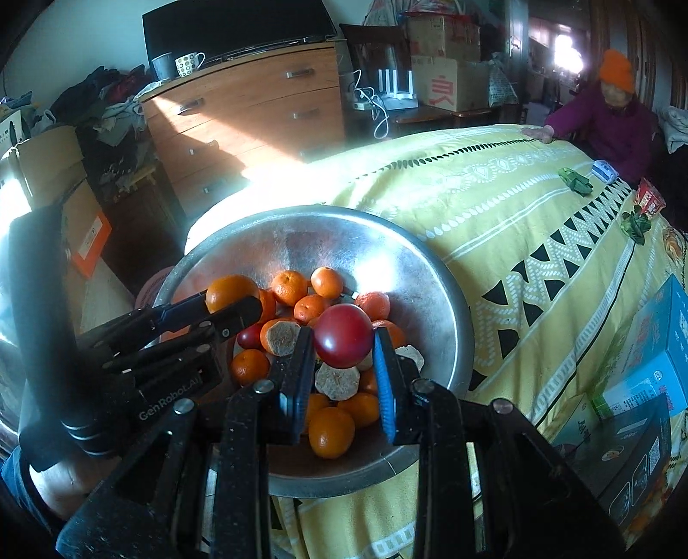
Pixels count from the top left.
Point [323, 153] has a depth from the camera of 1.087 m.
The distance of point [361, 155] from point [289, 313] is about 0.402 m.
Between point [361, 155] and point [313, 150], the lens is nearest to point [361, 155].
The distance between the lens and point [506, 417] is 0.060 m.
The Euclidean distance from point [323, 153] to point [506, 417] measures 1.186 m.
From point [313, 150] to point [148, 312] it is 1.067 m.
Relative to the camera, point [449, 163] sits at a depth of 0.505 m.
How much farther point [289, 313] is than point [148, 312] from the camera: 0.133 m.
